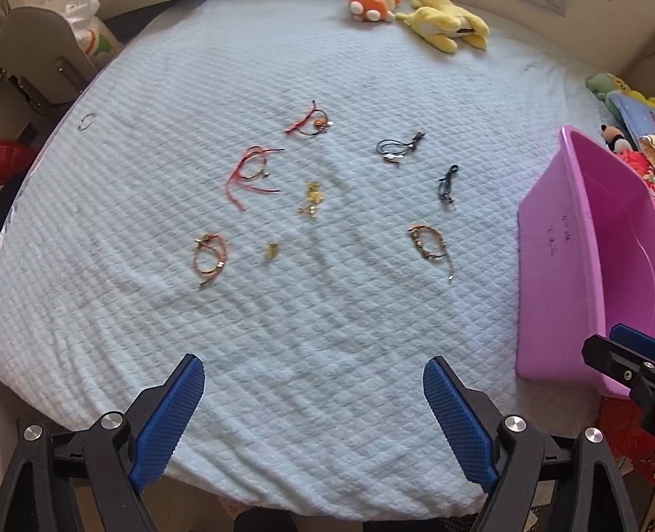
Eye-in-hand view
The surface at (291, 299) is how far from the camera?
(A) 15.4 inches
(B) 100.2 inches
(C) 28.7 inches
(D) 53.6 inches
-> (A) 15.4 inches
Depth of the surface at (271, 321) from the viewer?
(A) 14.9 inches
(B) 8.4 inches
-> (A) 14.9 inches
How far apart, point to point, are the surface at (278, 115) and the surface at (98, 400)?
(A) 21.4 inches
(B) 9.8 inches
-> (A) 21.4 inches
Does the surface at (64, 368) fall at a range of less than 7.3 inches from the camera?
(A) No
(B) Yes
-> (A) No
Find the distance between the surface at (271, 321) and the surface at (291, 299).
(A) 0.7 inches
(B) 6.8 inches
(C) 1.5 inches
(D) 3.2 inches
-> (C) 1.5 inches
Is the surface at (538, 317) nearer to the camera than the surface at (278, 115), or the other way round?
(A) the surface at (278, 115)
(B) the surface at (538, 317)
-> (B) the surface at (538, 317)
